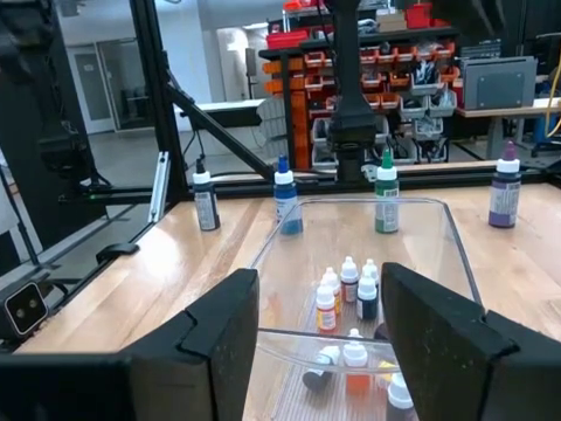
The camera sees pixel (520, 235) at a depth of 51.3 centimetres.
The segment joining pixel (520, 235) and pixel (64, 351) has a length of 56.9 centimetres.
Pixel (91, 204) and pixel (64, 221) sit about 216.4 centimetres from each other.
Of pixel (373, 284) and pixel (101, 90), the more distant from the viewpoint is pixel (101, 90).
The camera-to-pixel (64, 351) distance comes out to 37.1 centimetres.
